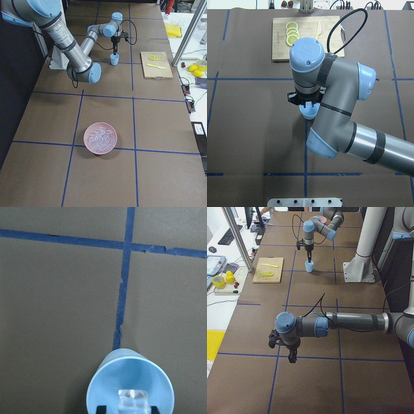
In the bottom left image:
Camera distance of the spot at pixel (54,381)? Report lengths in cm.
Maybe 25.9 cm.
How far is the spot at pixel (180,400) from where the picture was taken? Report lengths in cm.
That's 25.4 cm.
Depth to the spot at pixel (116,236), please. Report lengths in cm.
I'd say 25.1 cm.
How far back from the lens is the spot at pixel (135,299)? Report lengths in cm.
Roughly 25.3 cm from the viewpoint.
what's the real distance the spot at pixel (135,299) to the spot at pixel (177,318)
Report lengths in cm.
The distance is about 5.9 cm.
Give me the depth of the spot at pixel (19,315). Report lengths in cm.
25.8 cm from the camera.
